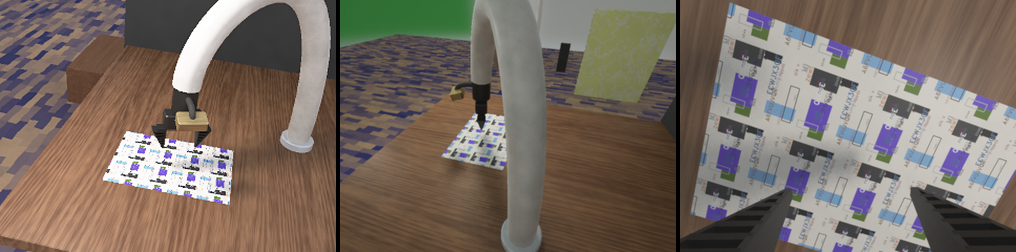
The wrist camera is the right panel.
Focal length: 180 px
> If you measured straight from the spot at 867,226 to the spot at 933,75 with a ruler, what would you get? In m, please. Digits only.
0.165
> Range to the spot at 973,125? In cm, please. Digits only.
17.2
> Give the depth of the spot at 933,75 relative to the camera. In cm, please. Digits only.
16.3
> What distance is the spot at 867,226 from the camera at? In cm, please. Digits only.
19.6
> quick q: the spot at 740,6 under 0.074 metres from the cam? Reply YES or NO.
NO
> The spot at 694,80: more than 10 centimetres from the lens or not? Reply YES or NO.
YES
